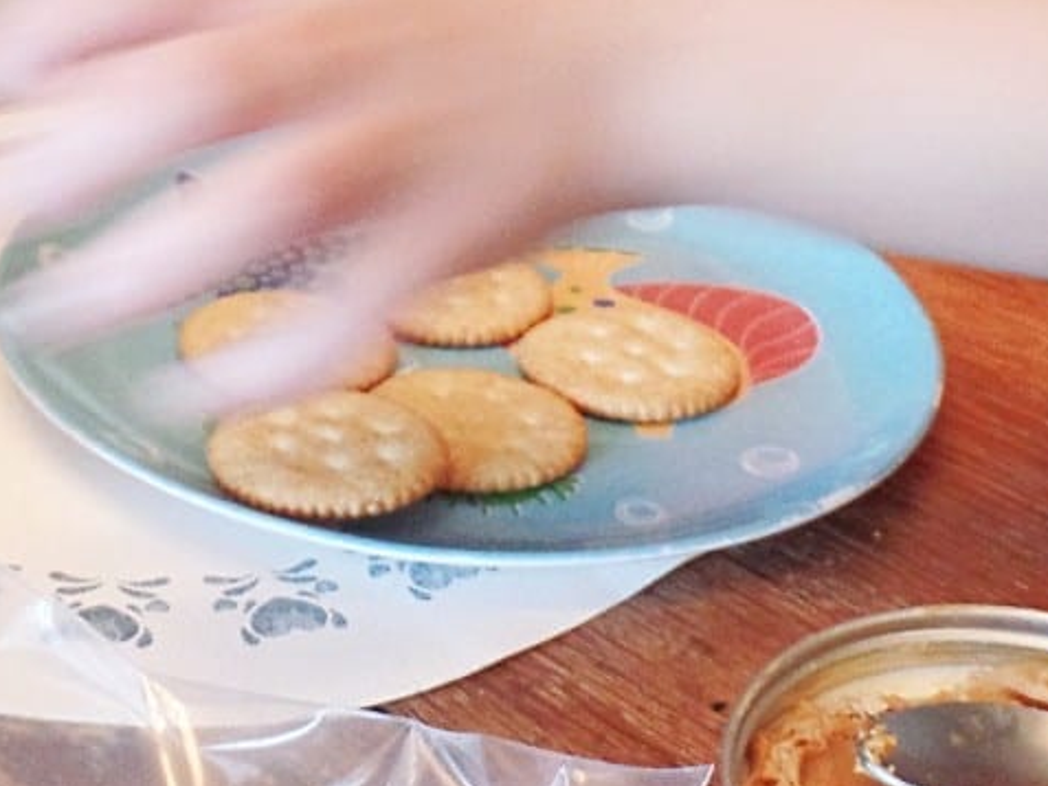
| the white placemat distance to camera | 59.8 cm |
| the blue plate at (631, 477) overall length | 18.2 cm |
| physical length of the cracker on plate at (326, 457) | 4.8 cm |
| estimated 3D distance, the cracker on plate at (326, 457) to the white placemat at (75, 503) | 5.1 cm |
